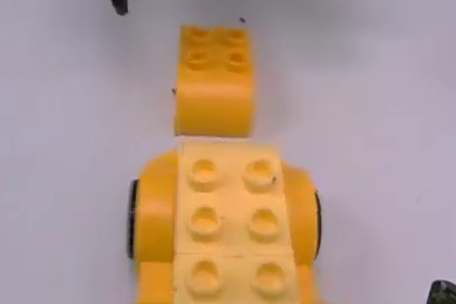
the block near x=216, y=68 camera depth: 7 inches
